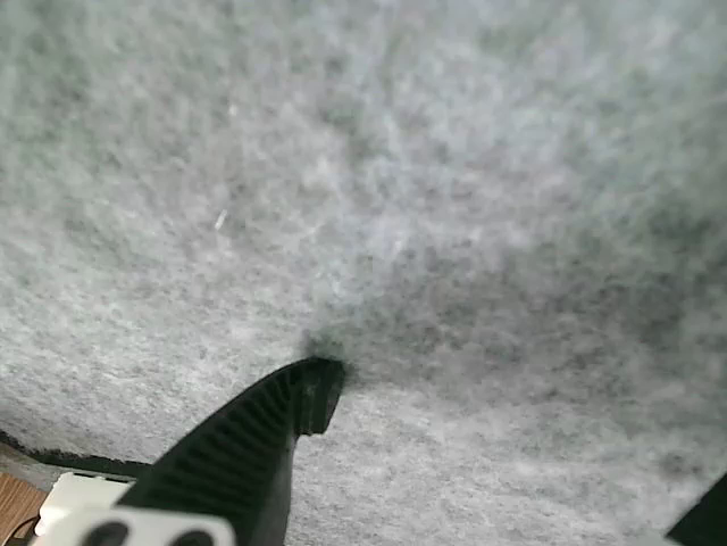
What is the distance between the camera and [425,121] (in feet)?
0.223

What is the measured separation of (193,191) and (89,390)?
0.096m

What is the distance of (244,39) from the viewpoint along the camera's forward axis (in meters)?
0.065

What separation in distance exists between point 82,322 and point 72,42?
0.242ft

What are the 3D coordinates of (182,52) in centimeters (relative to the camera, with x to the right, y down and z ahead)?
(-2.3, -2.8, 6.8)

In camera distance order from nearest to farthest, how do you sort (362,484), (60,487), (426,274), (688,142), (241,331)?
1. (688,142)
2. (426,274)
3. (241,331)
4. (362,484)
5. (60,487)

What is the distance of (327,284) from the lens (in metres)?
0.095

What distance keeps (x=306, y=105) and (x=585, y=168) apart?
0.125 ft

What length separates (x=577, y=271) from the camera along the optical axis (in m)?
0.081

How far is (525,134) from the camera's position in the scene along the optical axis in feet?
0.218

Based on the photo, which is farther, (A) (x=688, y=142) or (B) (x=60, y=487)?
(B) (x=60, y=487)

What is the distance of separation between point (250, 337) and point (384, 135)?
60mm

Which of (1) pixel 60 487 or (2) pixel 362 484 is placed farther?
(1) pixel 60 487

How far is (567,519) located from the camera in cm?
14.4

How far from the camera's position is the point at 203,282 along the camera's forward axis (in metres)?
0.102

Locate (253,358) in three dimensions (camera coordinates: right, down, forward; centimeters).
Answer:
(-2.4, 2.1, 11.9)

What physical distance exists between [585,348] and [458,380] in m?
0.026

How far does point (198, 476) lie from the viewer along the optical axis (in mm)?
81

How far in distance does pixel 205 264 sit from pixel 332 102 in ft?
0.145

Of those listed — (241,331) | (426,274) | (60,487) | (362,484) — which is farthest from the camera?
(60,487)

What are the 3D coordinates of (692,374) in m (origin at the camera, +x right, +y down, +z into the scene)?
(0.059, 0.019, 0.092)

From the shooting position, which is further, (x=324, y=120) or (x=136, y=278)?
(x=136, y=278)

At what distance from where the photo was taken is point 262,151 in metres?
0.077
